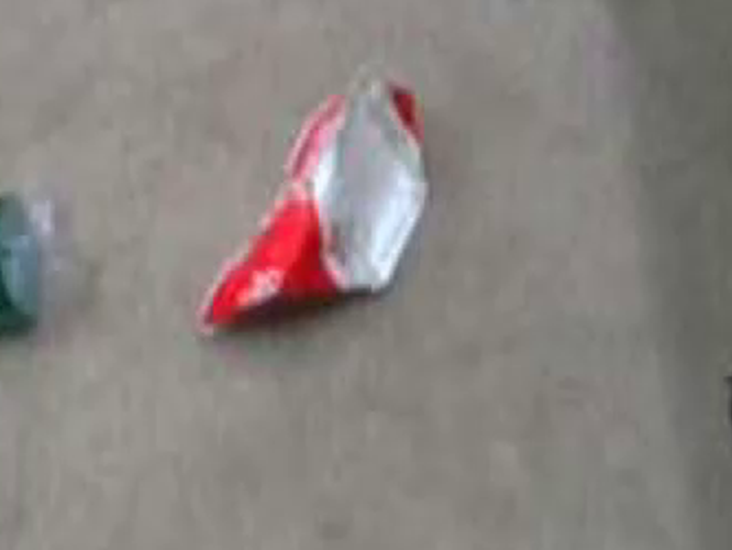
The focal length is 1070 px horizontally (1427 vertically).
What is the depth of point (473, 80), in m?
0.690
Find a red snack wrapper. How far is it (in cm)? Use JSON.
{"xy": [335, 236], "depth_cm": 59.3}
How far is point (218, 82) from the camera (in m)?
0.756
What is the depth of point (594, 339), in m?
0.554
